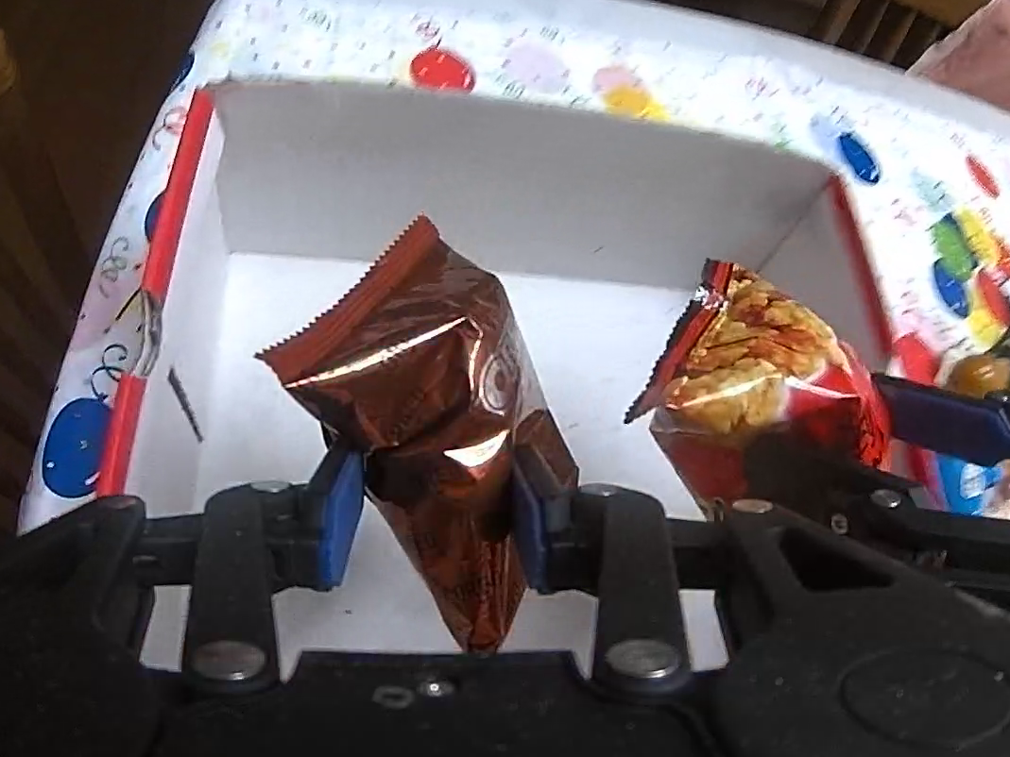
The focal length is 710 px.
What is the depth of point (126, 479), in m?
0.172
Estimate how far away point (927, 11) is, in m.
0.736
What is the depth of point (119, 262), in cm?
31.7
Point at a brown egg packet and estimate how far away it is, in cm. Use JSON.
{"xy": [419, 373], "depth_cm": 13.6}
